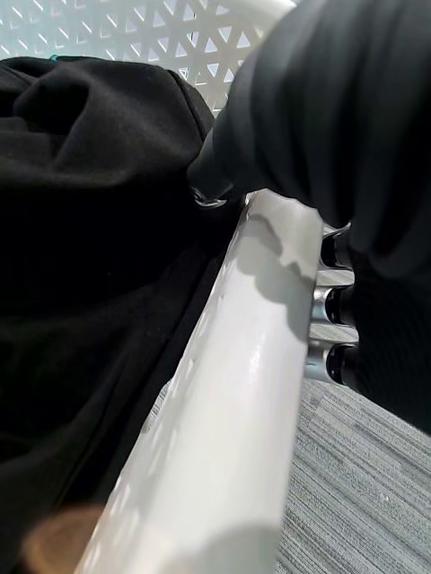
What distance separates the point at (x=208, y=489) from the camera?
7.6 cm
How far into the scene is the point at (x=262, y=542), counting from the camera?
7.4 cm
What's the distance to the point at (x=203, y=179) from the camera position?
11.1 cm
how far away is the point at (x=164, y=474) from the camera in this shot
8.1 cm
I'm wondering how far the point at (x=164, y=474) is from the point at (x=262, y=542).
3.1 cm
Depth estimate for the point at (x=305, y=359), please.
10.1 cm
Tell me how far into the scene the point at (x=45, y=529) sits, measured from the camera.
10.0 cm
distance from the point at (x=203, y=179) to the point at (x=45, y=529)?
14.1 cm
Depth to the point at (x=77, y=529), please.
10.1 cm
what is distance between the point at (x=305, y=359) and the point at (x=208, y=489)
5.1 cm
